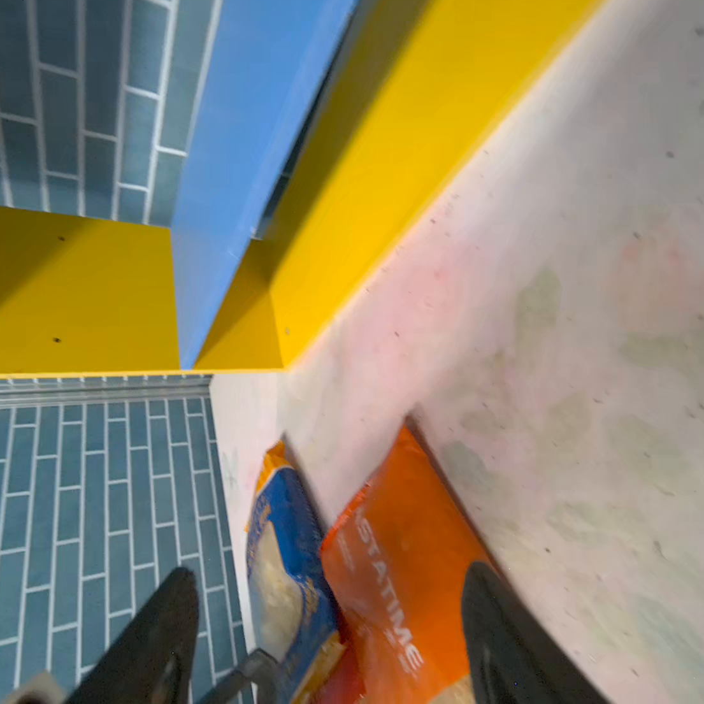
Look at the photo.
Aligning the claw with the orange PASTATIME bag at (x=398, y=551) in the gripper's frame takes 57 mm to the right and 179 mm down.
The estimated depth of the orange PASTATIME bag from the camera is 309 mm.
